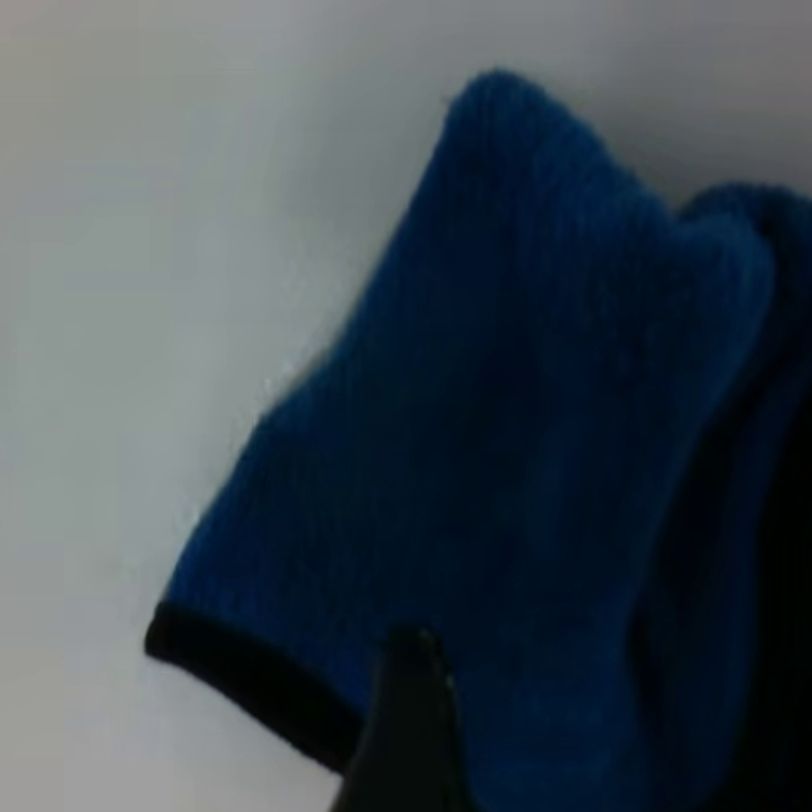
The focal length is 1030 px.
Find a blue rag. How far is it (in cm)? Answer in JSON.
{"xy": [523, 464], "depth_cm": 15.3}
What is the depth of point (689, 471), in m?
0.15
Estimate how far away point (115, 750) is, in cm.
18.7
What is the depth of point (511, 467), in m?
0.15
